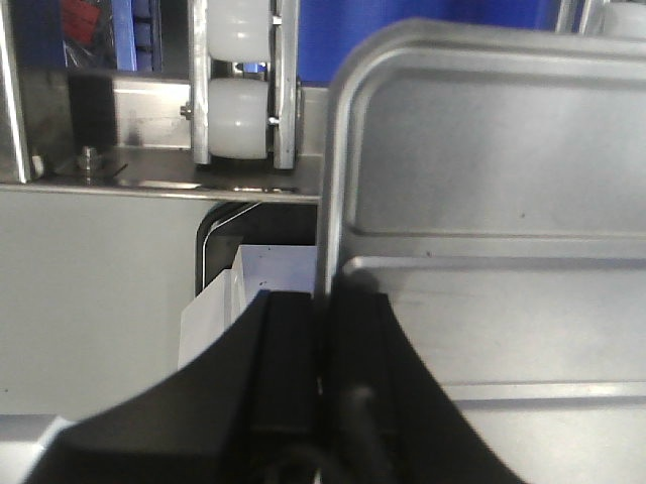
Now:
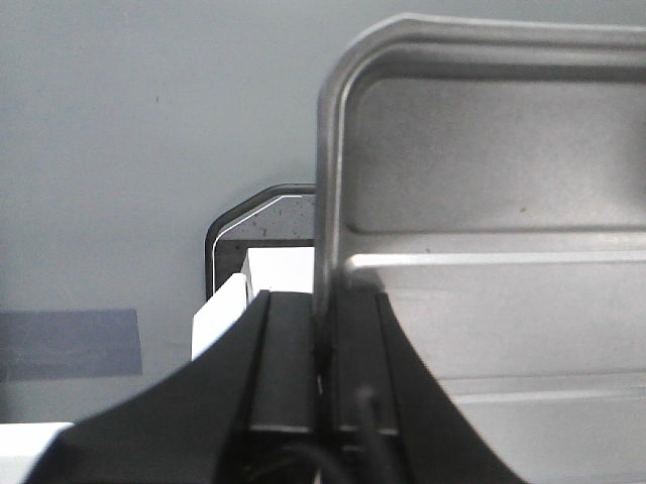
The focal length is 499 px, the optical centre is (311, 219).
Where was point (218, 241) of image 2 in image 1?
[210, 236]
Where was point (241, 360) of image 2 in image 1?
on the gripper
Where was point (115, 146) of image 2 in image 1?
hidden
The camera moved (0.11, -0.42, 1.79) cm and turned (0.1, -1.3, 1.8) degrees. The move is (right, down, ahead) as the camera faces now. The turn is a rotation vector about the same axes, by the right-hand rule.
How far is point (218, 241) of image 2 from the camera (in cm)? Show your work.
In image 1: (210, 236)
Lens distortion: small
Without the rotation = (210, 236) rotated by (-0.1, 1.3, -1.8) degrees = (222, 240)
Disparity in x = 222 - 218 = 4 px, too small to triangulate
Estimated depth ≈ 110.2 cm
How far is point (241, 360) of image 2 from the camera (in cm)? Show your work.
In image 1: it moves with the camera, so can't triangulate
Estimated depth ≈ 9.0 cm
